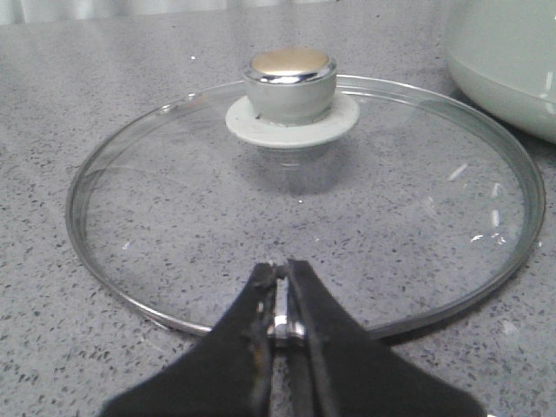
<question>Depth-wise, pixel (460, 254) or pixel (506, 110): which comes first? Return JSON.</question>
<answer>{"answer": "pixel (460, 254)"}</answer>
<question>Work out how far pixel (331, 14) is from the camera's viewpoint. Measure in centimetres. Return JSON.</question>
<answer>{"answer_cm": 54.4}</answer>
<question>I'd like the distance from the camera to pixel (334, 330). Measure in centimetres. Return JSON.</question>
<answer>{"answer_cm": 7.6}</answer>
